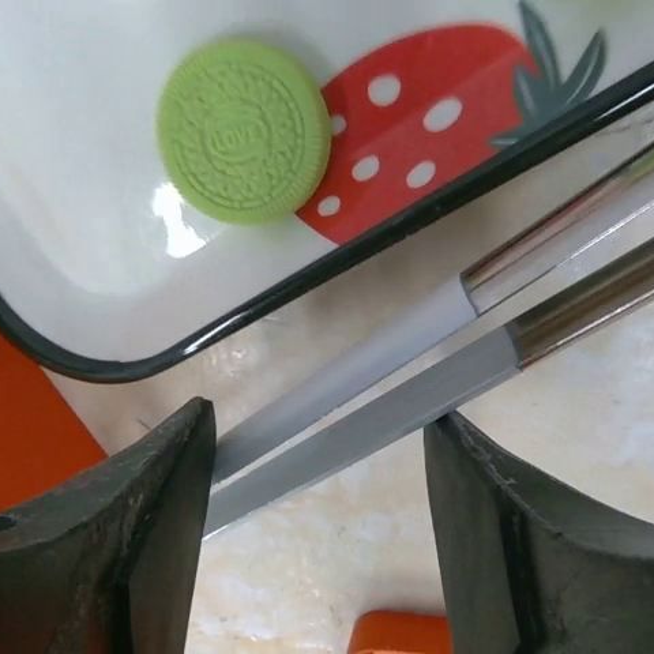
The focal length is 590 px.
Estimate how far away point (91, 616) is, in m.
0.07
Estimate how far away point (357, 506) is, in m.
0.20
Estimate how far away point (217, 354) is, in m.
0.18
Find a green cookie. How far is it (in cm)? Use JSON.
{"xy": [244, 128], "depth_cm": 14.8}
